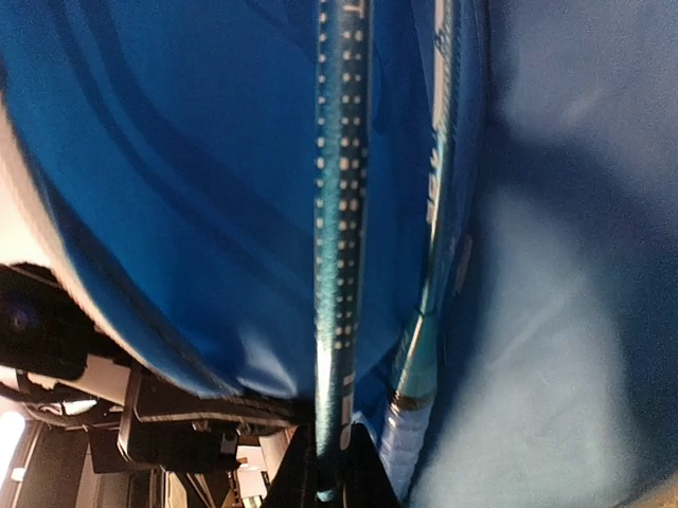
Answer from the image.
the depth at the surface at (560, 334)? 7.7 centimeters
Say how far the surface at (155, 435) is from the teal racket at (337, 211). 13.8 centimeters
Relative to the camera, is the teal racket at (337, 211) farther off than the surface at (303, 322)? no
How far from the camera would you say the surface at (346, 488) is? 6.7 centimeters
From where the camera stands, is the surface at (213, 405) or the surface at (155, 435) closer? the surface at (213, 405)
